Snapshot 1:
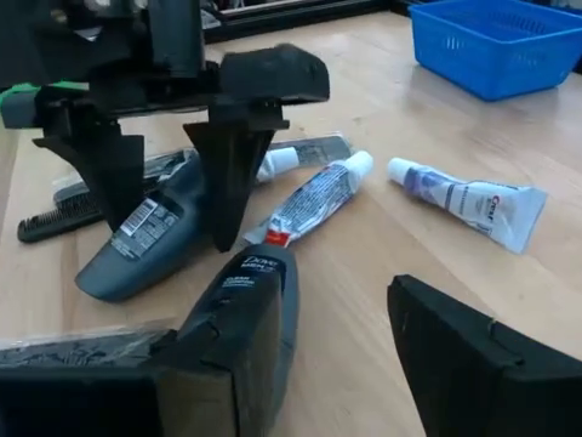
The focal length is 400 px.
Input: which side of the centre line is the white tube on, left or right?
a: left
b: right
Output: b
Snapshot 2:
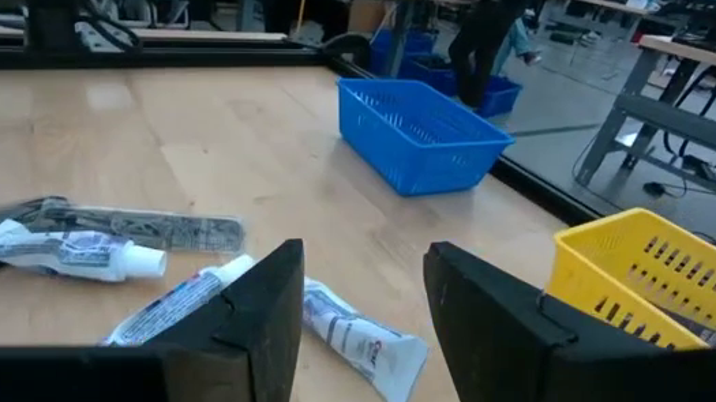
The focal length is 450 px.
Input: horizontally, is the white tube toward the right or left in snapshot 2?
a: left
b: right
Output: a
